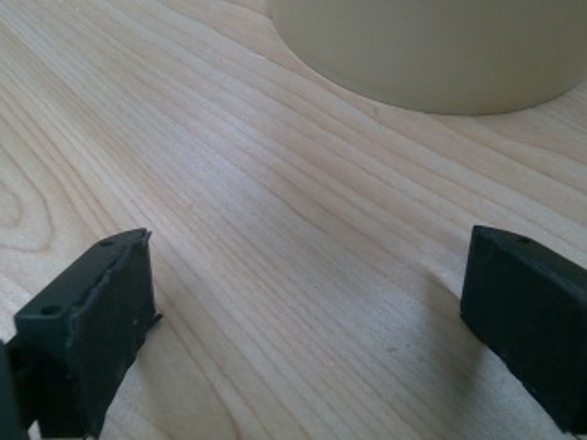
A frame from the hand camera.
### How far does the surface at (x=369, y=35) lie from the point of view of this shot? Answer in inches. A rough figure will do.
5 in

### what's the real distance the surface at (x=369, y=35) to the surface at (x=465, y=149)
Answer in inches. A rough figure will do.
2 in

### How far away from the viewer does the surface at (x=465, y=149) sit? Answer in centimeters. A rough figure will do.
13 cm

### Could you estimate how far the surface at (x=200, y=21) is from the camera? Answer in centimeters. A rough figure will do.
15 cm

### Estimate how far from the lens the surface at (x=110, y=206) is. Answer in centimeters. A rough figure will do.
11 cm

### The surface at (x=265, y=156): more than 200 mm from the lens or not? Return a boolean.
false

